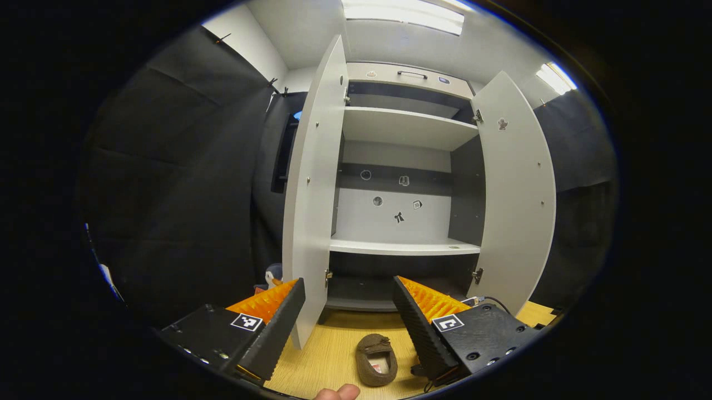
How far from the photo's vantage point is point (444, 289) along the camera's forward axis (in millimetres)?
510

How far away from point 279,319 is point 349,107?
59.6 cm

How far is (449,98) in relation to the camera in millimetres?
507

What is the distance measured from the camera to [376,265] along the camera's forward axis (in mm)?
681

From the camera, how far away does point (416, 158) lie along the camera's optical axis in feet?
2.341

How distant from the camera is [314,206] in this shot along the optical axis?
0.937 ft

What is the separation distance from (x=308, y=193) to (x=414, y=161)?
0.595m

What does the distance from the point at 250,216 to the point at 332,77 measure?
0.839 meters

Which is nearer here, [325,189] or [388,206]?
[325,189]

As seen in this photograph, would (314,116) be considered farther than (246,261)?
No

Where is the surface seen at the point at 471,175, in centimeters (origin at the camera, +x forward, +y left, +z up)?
(53.9, -42.3, 11.4)

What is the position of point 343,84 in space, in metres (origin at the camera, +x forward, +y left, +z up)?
(0.420, 0.034, 0.407)

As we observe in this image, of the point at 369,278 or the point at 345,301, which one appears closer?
the point at 345,301

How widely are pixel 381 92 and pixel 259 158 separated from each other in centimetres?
76.3

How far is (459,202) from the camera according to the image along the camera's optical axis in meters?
0.633

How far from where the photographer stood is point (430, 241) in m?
0.653

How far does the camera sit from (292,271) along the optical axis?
0.649 feet
